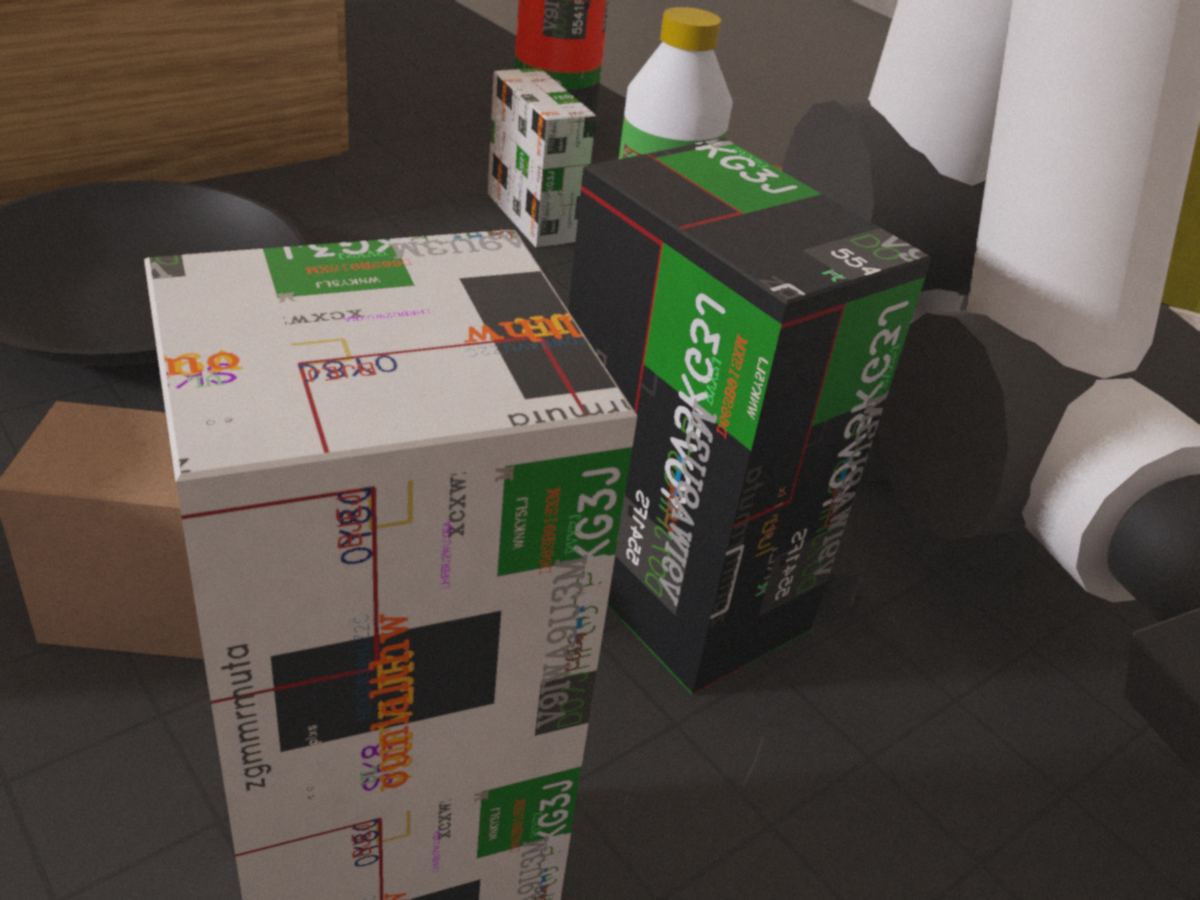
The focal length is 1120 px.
Q1. For this image, determine the depth of the bowl at (x=100, y=261). I need it in metres. Just the number.
A1. 0.584

Q2. distance from camera to the box at (x=393, y=556) in metres? Just the number.
A2. 0.188

Q3. the depth at point (x=608, y=644) in metres? Just the number.
A3. 0.417

